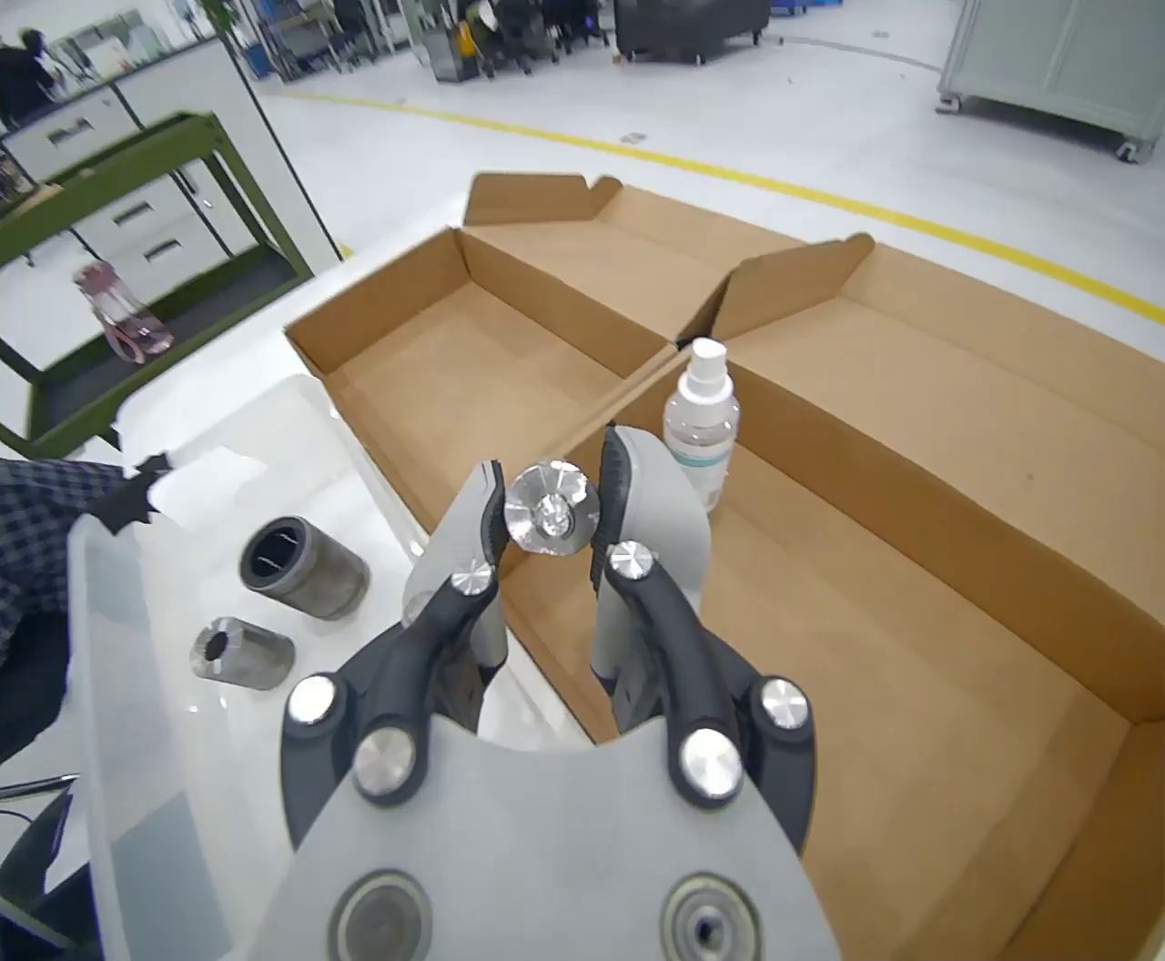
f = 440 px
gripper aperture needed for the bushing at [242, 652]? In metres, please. roughly 0.038 m
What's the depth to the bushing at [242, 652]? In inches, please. roughly 10.4 in
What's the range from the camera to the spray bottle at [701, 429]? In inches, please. roughly 8.8 in
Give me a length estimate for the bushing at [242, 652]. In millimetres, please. roughly 62 mm
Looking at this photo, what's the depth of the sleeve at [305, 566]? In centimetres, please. roughly 26.7 cm
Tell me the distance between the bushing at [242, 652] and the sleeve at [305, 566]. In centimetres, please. roughly 6.8 cm
